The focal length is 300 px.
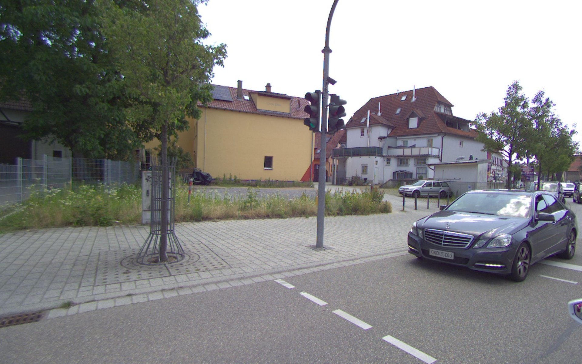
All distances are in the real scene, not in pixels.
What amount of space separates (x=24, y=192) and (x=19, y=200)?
231 mm

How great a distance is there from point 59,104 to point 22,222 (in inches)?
407

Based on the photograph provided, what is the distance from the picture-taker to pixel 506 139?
14.2 m

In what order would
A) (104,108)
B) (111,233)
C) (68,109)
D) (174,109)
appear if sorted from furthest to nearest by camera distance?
(68,109) > (104,108) > (111,233) > (174,109)

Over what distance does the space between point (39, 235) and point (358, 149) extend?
37.1m

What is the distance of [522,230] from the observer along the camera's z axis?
5075mm

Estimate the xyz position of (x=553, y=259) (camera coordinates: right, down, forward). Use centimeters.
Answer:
(536, 148, 615)

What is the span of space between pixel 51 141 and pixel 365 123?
35442 mm

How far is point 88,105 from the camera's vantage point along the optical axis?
15.2m

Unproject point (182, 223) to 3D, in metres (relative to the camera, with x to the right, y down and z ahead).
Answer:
(-3.24, 1.10, 8.76)

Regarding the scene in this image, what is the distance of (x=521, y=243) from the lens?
4.98 metres

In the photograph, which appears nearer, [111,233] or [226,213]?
[111,233]

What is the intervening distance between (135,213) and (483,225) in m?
9.13

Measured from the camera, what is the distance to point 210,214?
10.1 metres

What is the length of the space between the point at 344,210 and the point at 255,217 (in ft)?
15.2

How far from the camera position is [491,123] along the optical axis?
49.9 ft

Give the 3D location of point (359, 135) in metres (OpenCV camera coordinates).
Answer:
(9.70, -6.91, 43.70)

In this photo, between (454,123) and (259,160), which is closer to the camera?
(259,160)

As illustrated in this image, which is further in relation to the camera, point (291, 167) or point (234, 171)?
point (291, 167)

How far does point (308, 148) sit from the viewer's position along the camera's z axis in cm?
3085

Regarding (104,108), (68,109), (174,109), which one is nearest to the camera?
(174,109)

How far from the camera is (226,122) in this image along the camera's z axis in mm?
27369

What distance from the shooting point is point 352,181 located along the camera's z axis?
38.9 m
